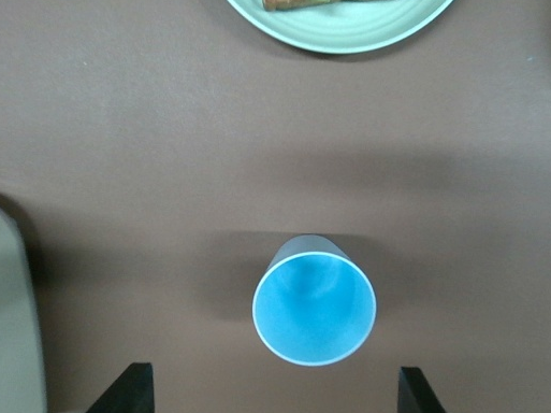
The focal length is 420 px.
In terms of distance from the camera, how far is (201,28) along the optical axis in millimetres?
305

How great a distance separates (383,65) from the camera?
30.5cm

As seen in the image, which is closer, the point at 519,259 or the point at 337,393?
the point at 519,259

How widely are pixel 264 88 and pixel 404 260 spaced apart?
173 millimetres

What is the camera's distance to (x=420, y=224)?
12.82 inches

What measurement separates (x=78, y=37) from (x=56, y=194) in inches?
4.56

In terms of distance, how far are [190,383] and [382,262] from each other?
0.196 m

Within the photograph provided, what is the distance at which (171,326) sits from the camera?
349 mm

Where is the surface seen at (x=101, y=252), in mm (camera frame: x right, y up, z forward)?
(-138, -37, 338)

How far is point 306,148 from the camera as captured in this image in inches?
12.52

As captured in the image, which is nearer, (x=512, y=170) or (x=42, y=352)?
(x=512, y=170)

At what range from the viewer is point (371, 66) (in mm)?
305

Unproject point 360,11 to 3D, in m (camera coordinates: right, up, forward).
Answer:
(0.059, 0.135, 0.293)

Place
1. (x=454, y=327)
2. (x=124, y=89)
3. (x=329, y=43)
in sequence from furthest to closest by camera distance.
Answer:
(x=454, y=327)
(x=124, y=89)
(x=329, y=43)

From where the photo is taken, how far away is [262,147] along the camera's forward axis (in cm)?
31.9

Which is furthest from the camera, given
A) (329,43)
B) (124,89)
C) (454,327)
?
(454,327)

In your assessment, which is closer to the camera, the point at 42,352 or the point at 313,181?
the point at 313,181

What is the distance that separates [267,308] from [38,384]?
20.3 centimetres

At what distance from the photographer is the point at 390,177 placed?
12.59 inches

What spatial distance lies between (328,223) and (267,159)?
0.223ft

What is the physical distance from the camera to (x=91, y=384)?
1.184 feet

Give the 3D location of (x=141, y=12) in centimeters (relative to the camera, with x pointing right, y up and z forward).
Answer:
(-9.3, 13.5, 30.5)

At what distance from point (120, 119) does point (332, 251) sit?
184 mm
